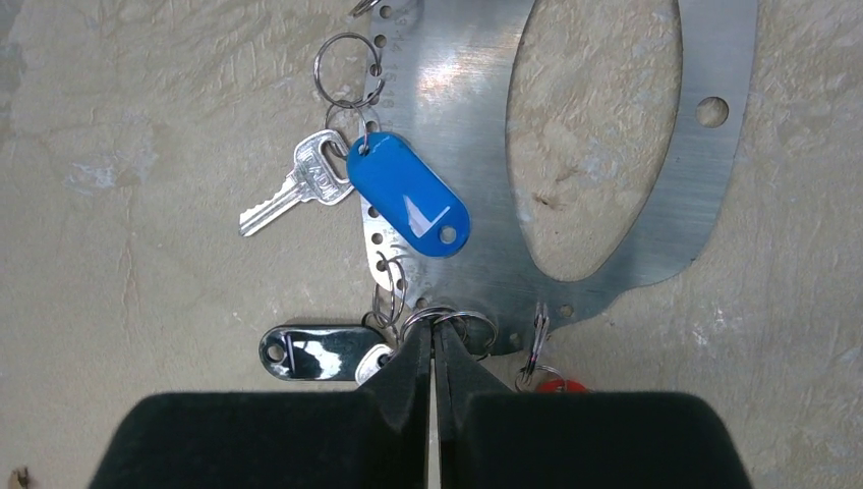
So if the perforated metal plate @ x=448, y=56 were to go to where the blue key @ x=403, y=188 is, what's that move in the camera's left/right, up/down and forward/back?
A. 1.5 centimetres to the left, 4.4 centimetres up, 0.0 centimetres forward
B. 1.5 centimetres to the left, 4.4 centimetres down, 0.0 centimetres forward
B

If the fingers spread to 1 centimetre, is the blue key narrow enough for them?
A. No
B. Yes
A

